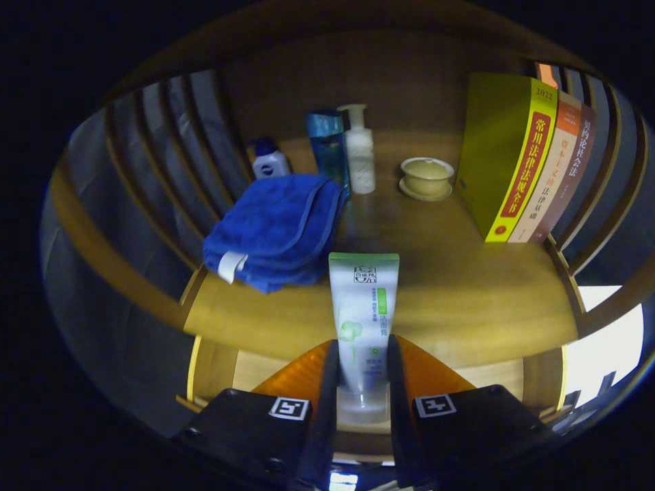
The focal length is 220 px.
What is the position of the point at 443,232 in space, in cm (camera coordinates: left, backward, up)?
(-17.4, -30.7, 2.4)

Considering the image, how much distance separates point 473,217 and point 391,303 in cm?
30.1

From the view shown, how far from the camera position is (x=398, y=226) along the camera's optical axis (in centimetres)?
33.5

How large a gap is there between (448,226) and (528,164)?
0.177m

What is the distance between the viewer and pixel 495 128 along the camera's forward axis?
0.182 metres

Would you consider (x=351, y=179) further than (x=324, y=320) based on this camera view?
Yes

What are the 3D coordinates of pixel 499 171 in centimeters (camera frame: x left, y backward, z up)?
(-20.8, -20.3, 11.1)

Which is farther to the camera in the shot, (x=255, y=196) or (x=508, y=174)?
(x=255, y=196)

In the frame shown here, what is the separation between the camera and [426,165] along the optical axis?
12.90 inches

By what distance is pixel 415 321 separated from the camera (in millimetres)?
222

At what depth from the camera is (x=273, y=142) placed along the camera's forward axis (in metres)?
0.393

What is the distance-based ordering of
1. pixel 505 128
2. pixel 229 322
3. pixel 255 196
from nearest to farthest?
pixel 505 128, pixel 229 322, pixel 255 196

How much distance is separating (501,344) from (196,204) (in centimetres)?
48.7

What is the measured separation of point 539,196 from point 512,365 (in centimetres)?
40.8

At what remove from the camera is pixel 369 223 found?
0.353 metres

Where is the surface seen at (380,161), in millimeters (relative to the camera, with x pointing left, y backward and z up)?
(-96, -393, 185)

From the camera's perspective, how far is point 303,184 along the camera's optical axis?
0.304 m

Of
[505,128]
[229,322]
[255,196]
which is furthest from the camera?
[255,196]

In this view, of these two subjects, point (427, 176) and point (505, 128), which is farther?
point (427, 176)

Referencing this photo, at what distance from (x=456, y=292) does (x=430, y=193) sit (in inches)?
8.18

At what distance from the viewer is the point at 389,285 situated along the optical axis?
0.365 feet

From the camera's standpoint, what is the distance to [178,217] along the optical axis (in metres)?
0.294

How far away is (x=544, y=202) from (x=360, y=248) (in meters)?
0.280
